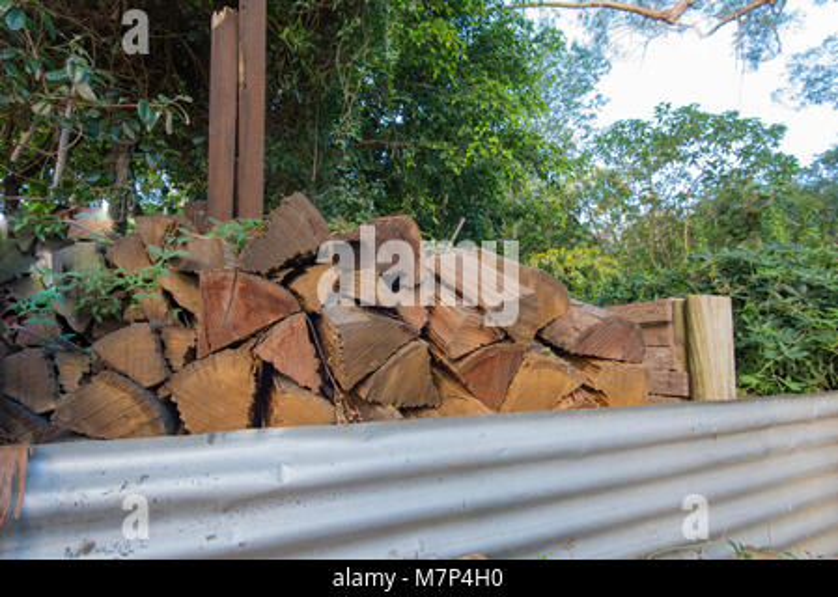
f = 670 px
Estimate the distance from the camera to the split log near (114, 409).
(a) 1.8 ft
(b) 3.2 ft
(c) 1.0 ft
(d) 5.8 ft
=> b
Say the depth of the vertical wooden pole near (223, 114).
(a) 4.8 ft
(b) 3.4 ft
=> a
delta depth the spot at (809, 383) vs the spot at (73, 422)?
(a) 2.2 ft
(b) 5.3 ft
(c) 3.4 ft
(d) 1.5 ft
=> d
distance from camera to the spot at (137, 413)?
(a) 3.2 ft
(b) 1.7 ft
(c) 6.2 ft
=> a
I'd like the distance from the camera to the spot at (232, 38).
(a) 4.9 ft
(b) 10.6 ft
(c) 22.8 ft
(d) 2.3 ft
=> a
